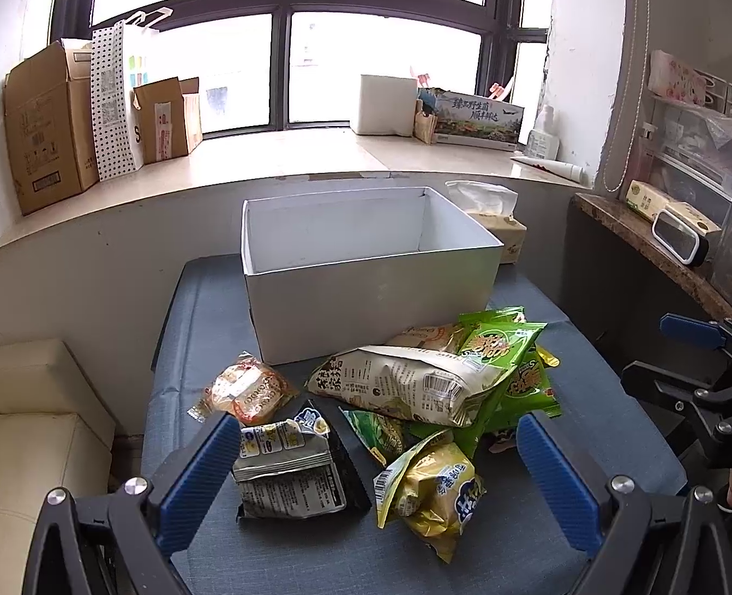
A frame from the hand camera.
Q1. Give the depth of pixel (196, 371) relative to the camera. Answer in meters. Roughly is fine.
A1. About 0.35 m from the camera.

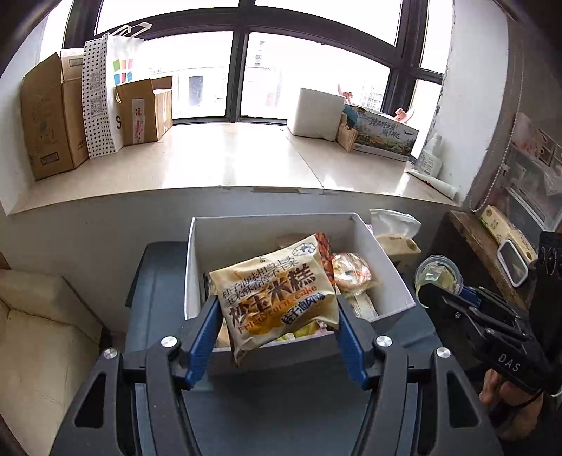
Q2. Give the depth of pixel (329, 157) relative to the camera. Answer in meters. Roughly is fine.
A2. About 0.57 m from the camera.

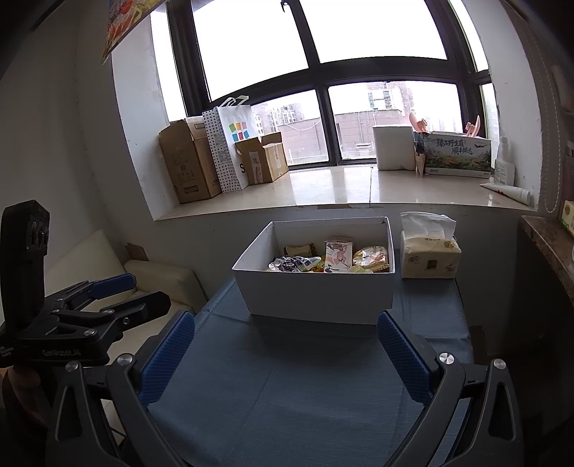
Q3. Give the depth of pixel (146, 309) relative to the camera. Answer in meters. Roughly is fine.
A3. About 0.12 m from the camera.

